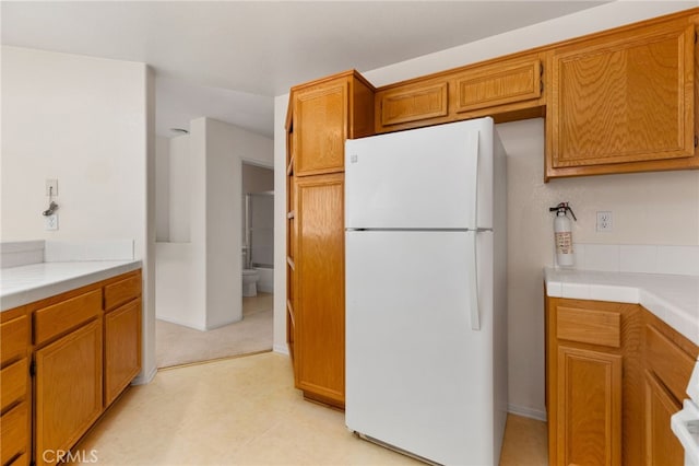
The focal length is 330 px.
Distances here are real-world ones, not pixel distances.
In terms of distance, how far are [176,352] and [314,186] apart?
7.36 feet

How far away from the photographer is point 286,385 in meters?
2.46

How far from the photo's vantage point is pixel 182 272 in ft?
13.2

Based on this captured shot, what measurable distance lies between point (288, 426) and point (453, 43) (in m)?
2.68

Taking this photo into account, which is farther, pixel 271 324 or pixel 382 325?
pixel 271 324

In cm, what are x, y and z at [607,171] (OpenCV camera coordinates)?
(131, -31, 166)

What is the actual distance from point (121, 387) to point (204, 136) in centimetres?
274

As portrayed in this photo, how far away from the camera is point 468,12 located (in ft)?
6.28

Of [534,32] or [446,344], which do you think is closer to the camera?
[446,344]

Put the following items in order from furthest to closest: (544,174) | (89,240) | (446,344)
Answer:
(89,240) → (544,174) → (446,344)

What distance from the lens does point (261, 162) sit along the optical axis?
4.53m

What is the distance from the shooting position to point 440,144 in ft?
5.02

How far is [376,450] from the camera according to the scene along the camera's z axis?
174cm

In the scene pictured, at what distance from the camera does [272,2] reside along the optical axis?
72.4 inches

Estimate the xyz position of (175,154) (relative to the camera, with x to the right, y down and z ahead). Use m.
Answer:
(-2.32, -1.04, 4.35)

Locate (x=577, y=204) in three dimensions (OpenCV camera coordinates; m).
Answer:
(1.33, -0.17, 1.92)

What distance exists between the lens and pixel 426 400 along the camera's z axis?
5.10ft

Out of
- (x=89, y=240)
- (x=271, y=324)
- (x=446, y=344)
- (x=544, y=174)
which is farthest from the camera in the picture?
(x=271, y=324)

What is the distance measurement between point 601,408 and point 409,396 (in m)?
0.81

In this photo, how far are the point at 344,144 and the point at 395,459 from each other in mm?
1731

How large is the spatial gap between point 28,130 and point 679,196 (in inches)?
159

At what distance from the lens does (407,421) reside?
1609mm
